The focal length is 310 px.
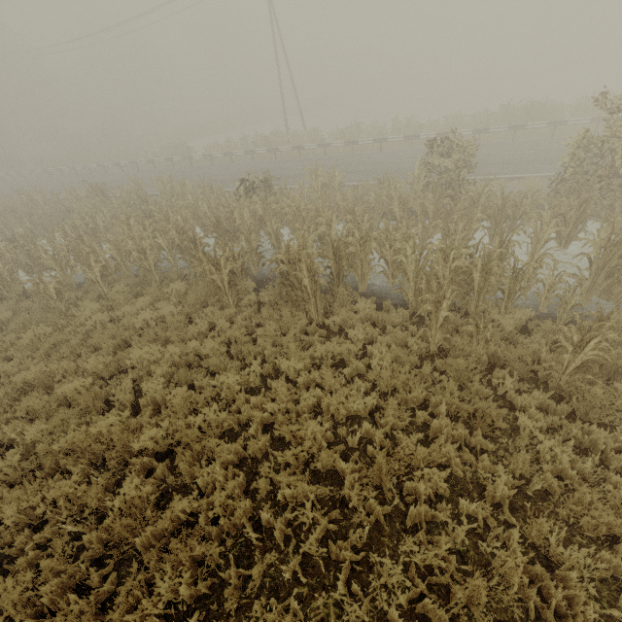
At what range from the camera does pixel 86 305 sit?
896cm

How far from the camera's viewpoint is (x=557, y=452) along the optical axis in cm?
431

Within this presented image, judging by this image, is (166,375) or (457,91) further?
(457,91)

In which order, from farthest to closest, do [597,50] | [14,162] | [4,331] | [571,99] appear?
[597,50] > [14,162] > [571,99] > [4,331]

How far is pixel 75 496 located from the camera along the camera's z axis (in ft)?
15.7

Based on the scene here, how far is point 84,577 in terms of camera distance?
13.6ft

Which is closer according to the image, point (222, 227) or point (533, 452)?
point (533, 452)

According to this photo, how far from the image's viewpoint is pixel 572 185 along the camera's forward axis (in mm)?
9680

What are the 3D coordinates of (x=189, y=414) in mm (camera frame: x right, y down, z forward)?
(-2356, 1999, 6008)

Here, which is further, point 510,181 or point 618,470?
point 510,181

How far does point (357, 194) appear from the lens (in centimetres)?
1275

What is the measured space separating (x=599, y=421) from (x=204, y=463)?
19.7 feet

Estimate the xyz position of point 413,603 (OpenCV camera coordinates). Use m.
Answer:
(1.17, 3.34, 3.55)

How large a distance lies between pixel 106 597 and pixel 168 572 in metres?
1.00

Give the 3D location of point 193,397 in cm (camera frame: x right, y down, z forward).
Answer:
(-223, 164, 593)

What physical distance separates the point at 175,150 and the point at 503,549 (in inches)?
1310

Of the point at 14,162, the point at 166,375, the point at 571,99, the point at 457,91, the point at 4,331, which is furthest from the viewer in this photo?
the point at 457,91

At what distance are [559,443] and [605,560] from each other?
138 cm

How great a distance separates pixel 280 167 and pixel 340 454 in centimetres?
1976

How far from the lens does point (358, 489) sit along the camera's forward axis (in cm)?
445
